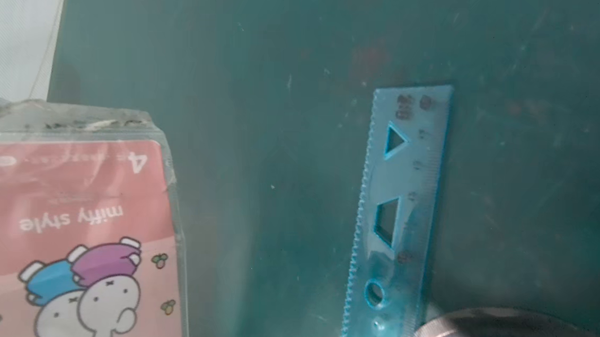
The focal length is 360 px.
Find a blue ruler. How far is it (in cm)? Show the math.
Position in the image: (383, 310)
Opposite edges: (345, 301), (422, 311)
Span in the image = √((422 − 345)² + (311 − 301)²) = 78 px
Physical span ≈ 3.1 cm
Distance = focal length × physical span ÷ span in the image = 360 × 3.1 ÷ 78 = 14.3 cm
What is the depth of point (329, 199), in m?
0.153
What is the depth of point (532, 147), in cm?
10.7
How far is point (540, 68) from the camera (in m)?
0.107
